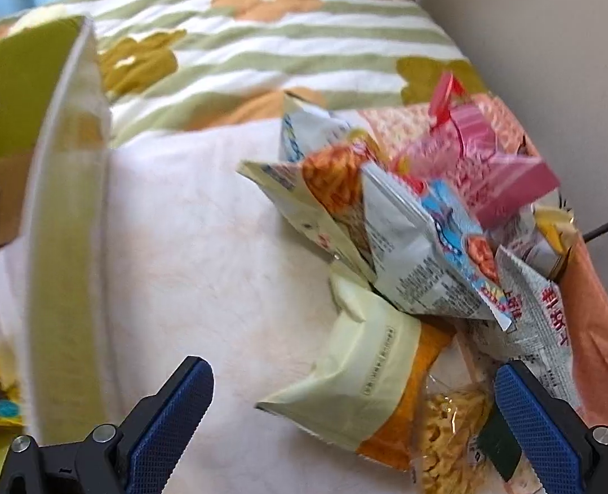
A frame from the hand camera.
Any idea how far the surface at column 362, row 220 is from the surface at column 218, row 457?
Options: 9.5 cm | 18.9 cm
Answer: 18.9 cm
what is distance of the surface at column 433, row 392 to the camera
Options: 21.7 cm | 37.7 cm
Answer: 21.7 cm
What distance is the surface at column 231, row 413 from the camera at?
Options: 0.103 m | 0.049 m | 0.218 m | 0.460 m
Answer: 0.218 m
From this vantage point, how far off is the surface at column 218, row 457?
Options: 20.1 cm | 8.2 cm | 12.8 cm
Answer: 20.1 cm
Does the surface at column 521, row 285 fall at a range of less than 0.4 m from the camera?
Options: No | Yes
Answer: Yes
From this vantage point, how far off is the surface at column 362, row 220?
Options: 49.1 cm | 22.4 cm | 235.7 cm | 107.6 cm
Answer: 22.4 cm
